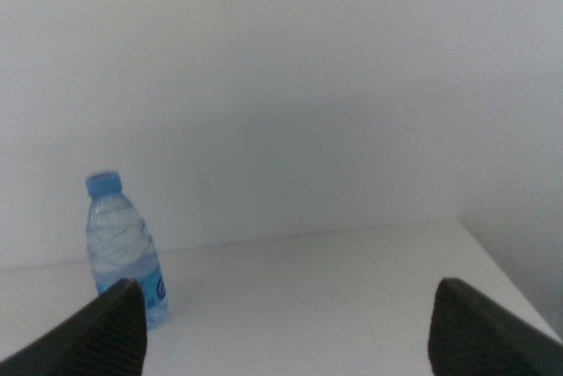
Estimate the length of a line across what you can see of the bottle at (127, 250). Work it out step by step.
Physical size ≈ 6.5 cm
Endpoints: (89, 260), (154, 244)
Size in the image = √((154 - 89)² + (260 - 244)²) = 67 px
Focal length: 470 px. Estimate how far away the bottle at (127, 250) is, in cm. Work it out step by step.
Depth = focal length · physical size / size in the image = 470 · 6.5 / 67 = 45.6 cm
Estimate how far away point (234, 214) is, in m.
0.651
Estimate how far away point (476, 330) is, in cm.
9.5
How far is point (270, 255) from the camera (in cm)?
61.4
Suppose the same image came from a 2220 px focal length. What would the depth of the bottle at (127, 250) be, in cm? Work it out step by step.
Depth = focal length · physical size / size in the image = 2220 · 6.5 / 67 = 215.4 cm
